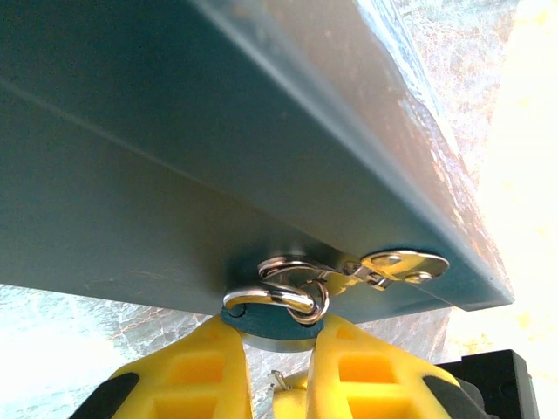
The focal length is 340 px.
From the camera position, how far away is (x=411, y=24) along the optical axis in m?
0.29

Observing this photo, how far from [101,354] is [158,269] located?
9.8cm

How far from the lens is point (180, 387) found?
60 mm

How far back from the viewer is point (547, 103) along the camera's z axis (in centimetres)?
55.4

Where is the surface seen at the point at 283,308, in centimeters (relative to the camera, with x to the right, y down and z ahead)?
(0.2, 2.4, 8.5)

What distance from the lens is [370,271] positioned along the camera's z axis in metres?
0.07

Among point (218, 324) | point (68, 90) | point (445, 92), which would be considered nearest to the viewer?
point (68, 90)

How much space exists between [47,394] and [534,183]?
66.9 centimetres

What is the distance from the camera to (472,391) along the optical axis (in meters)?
0.14

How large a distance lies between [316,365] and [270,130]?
51mm

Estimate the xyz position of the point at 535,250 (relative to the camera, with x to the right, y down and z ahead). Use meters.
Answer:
(0.413, 0.064, 0.537)

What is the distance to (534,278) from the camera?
533 mm

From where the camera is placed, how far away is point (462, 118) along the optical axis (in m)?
0.43

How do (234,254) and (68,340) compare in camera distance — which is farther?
(68,340)

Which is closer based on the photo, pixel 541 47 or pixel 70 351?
pixel 70 351

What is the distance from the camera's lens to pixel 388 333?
36.6cm

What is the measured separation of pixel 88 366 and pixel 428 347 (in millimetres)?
467

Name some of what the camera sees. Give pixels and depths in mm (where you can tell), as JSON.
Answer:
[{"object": "blue box", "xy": [174, 175]}, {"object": "small dark padlock", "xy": [271, 319], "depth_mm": 82}]
